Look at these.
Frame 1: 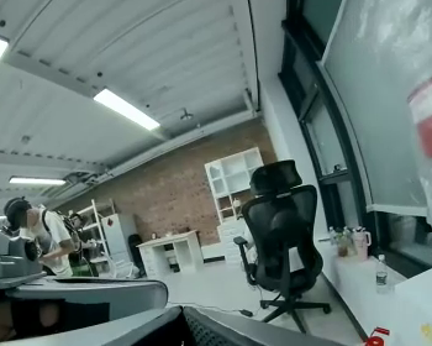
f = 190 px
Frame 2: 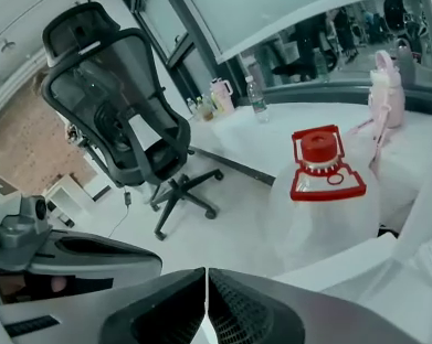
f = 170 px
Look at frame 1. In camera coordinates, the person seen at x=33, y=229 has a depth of 3.3 feet.
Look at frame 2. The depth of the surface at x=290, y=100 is 2.8 feet.
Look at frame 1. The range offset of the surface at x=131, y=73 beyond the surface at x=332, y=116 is 2.0 feet.
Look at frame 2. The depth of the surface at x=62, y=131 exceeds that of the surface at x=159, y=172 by 4.6 feet.
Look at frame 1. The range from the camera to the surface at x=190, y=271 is 10.3 feet.
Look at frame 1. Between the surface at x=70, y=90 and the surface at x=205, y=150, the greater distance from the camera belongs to the surface at x=205, y=150.
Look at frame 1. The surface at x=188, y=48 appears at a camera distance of 6.8 feet.
